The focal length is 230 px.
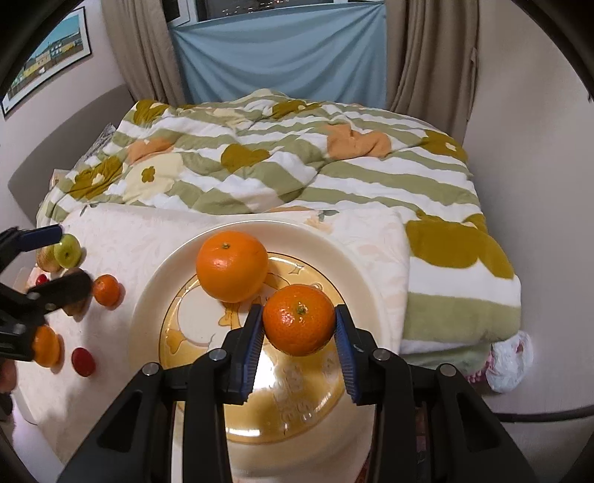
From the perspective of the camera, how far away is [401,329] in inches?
6.09

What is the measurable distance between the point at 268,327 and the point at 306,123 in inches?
32.88

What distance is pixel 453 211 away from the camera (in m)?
0.466

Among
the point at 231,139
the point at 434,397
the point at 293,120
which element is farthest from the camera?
the point at 293,120

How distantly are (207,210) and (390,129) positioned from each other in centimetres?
67.4

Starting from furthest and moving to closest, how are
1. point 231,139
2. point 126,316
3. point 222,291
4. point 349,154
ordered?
point 231,139 → point 349,154 → point 126,316 → point 222,291

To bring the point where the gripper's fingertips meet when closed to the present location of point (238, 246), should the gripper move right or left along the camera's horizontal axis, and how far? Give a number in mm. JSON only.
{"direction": "left", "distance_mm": 43}

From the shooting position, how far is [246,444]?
0.370ft

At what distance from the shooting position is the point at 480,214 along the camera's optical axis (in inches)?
16.19

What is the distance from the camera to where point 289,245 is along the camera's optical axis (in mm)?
198

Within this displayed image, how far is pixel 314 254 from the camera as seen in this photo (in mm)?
188

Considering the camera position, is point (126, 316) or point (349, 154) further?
point (349, 154)

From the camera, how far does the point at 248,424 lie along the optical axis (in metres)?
0.125

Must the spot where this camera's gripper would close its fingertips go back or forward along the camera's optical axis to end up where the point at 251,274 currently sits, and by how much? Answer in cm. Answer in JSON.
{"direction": "forward", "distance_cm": 3.0}

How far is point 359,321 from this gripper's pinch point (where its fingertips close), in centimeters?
5.2

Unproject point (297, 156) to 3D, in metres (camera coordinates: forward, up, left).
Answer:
(0.563, 0.255, -0.001)

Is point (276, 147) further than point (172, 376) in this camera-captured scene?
Yes

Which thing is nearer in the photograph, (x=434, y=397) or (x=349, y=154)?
(x=434, y=397)

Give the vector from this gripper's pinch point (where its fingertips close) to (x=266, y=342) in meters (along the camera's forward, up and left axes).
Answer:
(0.030, -0.029, 0.024)

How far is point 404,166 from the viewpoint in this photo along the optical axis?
0.581 m

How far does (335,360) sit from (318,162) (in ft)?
1.853

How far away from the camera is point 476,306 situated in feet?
0.860

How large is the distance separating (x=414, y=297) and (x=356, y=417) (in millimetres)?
247

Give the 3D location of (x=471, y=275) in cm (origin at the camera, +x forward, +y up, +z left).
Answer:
(27.6, -3.3, -27.0)

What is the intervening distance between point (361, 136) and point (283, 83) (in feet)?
2.730

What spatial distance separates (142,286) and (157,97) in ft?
5.176

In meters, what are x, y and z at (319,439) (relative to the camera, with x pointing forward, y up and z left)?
(0.105, -0.113, -0.013)
